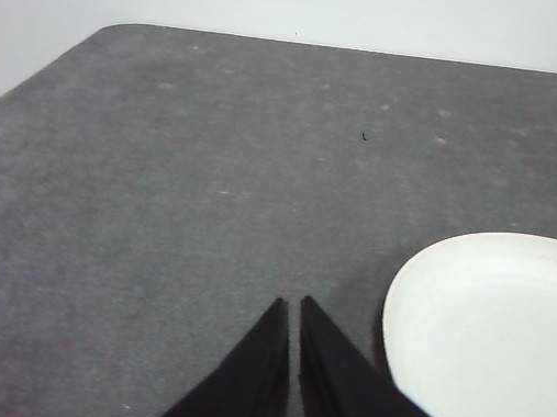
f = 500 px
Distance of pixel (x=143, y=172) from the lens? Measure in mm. 393
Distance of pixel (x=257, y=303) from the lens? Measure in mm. 291
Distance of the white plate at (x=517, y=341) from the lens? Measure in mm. 283
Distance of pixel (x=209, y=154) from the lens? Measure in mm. 426
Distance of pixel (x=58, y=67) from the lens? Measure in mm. 556
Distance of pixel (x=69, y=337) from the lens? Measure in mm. 260
